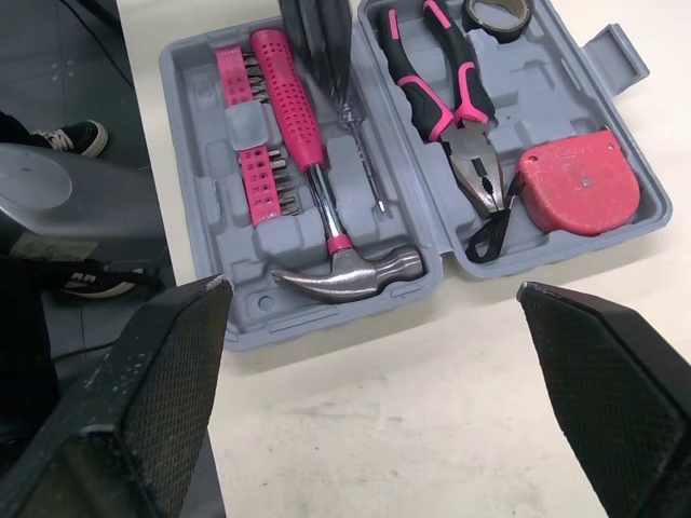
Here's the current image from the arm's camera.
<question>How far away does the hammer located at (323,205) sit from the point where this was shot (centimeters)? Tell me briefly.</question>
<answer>Maybe 22.7 centimetres.</answer>
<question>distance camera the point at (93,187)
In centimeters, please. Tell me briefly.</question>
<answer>Looks like 35.5 centimetres.</answer>
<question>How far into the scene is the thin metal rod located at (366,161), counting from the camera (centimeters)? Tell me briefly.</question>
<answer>Around 23.4 centimetres.</answer>
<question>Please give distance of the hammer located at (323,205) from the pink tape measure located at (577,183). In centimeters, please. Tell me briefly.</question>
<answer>The distance is about 13.6 centimetres.</answer>
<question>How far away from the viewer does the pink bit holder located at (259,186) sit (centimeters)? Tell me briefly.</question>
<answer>The depth is 23.0 centimetres.</answer>
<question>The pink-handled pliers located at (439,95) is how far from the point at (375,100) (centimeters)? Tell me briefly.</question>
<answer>roughly 4.2 centimetres</answer>
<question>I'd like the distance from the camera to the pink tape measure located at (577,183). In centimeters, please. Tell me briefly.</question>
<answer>22.2 centimetres, roughly.</answer>
